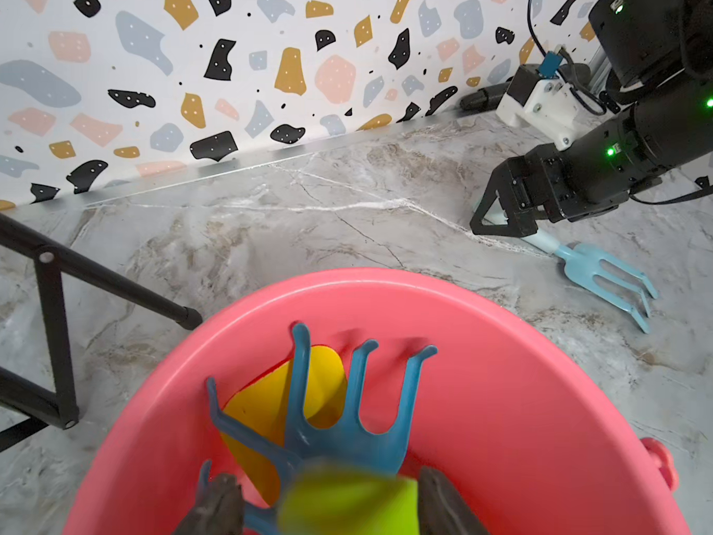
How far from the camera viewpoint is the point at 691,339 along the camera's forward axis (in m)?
0.39

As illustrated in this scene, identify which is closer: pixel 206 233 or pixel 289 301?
pixel 289 301

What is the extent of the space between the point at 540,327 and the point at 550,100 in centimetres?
20.4

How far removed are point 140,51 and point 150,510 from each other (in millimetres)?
376

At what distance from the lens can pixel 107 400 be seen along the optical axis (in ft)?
0.90

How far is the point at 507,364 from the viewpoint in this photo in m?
0.16

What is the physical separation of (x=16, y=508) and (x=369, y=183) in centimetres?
43.1

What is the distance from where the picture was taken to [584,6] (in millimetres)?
548

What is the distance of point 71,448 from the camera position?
252mm

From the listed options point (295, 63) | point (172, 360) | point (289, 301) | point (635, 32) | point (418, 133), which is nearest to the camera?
point (172, 360)

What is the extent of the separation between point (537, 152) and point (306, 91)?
0.27 m

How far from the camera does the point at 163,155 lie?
1.358ft

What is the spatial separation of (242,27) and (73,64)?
6.34 inches

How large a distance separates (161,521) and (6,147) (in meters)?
0.40

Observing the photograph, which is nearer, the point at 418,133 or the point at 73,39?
the point at 73,39

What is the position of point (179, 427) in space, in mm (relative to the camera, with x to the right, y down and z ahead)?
(-73, 62, 135)

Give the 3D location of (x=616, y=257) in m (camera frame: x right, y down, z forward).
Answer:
(0.305, -0.010, 0.441)

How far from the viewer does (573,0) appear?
534 mm

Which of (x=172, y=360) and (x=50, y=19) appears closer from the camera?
(x=172, y=360)

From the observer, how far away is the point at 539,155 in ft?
1.06

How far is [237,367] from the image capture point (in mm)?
158

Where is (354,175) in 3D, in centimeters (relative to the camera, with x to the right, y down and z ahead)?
(-0.5, -10.7, 45.3)

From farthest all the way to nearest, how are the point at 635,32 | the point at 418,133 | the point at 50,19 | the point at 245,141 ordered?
1. the point at 418,133
2. the point at 245,141
3. the point at 50,19
4. the point at 635,32
